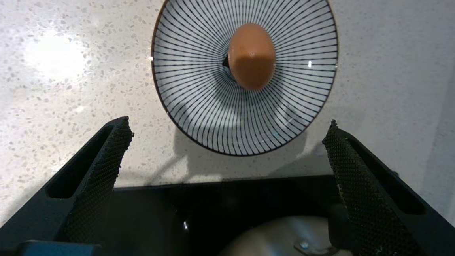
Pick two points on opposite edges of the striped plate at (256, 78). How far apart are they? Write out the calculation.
Actual span ≈ 17.2 cm
Edges: (153, 78), (334, 78)
Span in the image = 334 - 153 = 181 px
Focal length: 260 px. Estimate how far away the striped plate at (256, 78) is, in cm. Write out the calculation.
Distance from the camera = focal length * actual span / span in the image = 260 * 17.2 / 181 = 24.7 cm
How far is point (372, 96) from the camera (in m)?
0.28
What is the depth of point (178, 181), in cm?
26.4
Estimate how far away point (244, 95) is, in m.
0.25
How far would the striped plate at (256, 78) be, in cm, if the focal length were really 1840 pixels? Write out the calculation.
Distance from the camera = focal length * actual span / span in the image = 1840 * 17.2 / 181 = 174.9 cm
